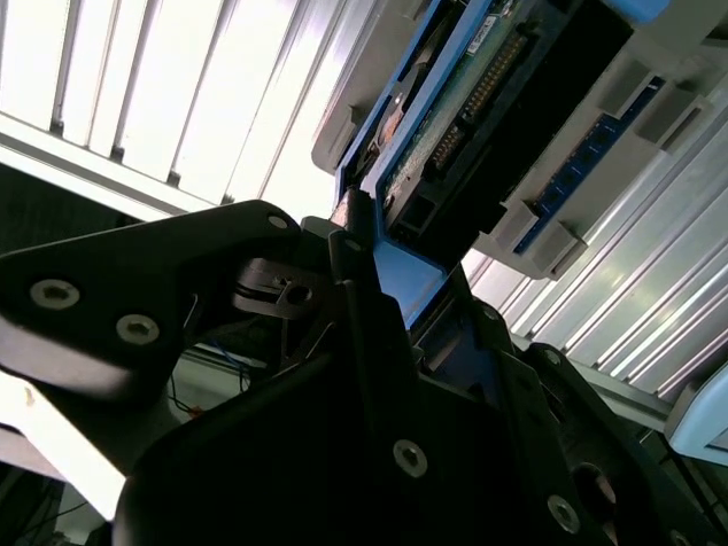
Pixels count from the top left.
Could you check if pixel <193, 260> is closer to the camera than 120 mm?
[a] Yes [b] No

a

Measure pixel <625, 461> to pixel <663, 427>, straight line.
[a] 211 mm [b] 461 mm [c] 1009 mm [d] 96 mm

b

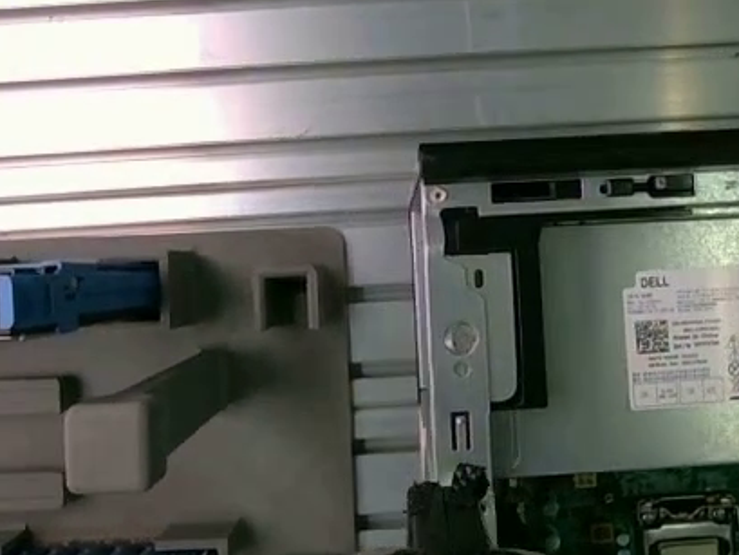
Could you check if pixel <201, 483> is closer to the camera than 170 mm?
[a] Yes [b] No

b

Measure pixel <179, 465> to pixel <201, 483>, straight line. I need it in mm.

15 mm

